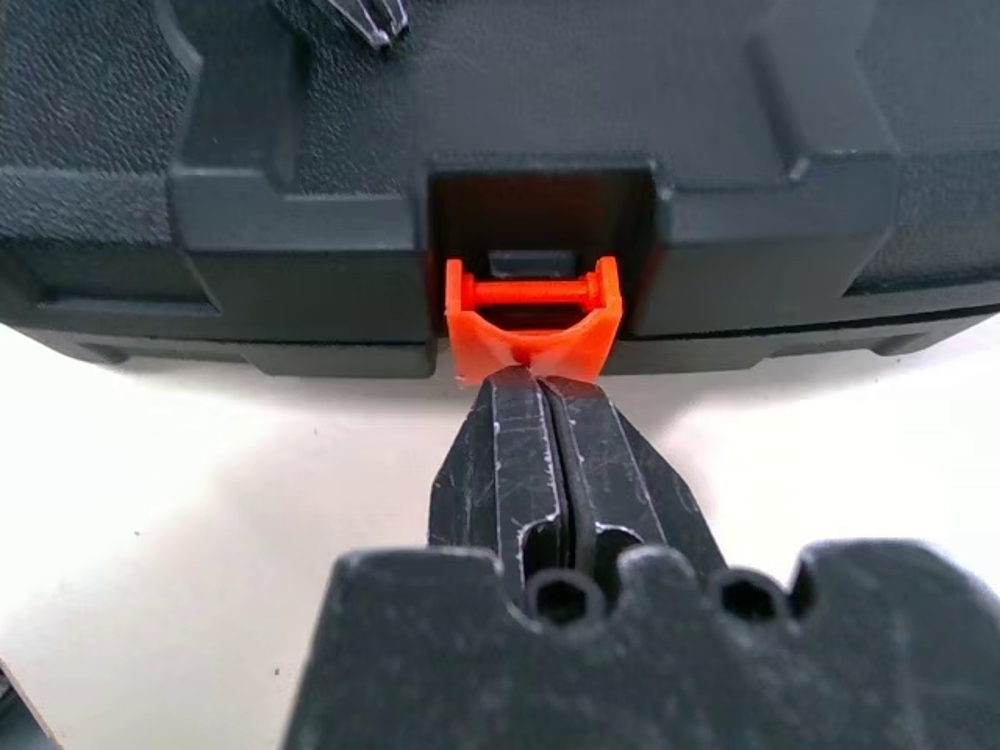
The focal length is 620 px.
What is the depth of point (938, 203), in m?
0.089
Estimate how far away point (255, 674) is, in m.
0.119
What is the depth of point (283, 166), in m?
0.087
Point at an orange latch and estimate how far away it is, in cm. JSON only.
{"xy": [571, 352], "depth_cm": 9.3}
